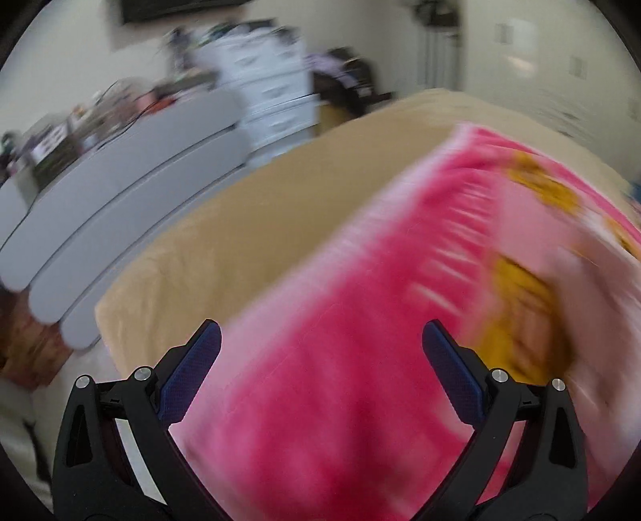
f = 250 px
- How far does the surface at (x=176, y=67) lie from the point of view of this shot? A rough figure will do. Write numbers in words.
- seventy-four centimetres
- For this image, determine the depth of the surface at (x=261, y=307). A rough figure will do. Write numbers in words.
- twenty-two centimetres
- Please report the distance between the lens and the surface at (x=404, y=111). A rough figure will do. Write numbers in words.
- sixty-seven centimetres
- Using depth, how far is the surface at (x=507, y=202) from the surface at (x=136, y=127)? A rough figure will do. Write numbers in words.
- one hundred six centimetres
